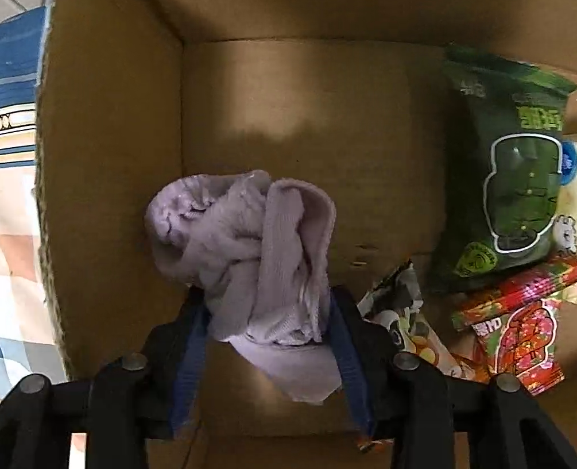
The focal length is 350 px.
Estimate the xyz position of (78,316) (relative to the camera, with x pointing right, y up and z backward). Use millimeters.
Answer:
(-70, -29, -102)

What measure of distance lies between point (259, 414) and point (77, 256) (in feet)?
0.548

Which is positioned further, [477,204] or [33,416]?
[477,204]

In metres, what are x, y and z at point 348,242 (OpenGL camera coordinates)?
(0.034, -0.005, -0.196)

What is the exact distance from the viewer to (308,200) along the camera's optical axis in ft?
0.375

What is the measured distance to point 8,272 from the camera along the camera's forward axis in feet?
0.598

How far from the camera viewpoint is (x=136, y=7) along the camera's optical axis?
117mm

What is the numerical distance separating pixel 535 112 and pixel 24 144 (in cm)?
29.4

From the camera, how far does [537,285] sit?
159mm

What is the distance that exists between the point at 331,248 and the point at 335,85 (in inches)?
3.49

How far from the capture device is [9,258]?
0.592 ft

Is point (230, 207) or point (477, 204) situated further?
point (477, 204)

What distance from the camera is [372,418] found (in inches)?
2.76

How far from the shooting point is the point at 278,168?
0.183m

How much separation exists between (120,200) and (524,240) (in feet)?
0.643

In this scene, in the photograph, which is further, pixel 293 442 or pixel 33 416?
pixel 293 442

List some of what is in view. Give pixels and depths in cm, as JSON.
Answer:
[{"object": "open cardboard box", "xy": [108, 131], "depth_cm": 11.6}, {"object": "crumpled lilac cloth", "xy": [246, 235], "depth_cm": 11.6}]

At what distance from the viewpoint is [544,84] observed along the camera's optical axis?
0.469 ft
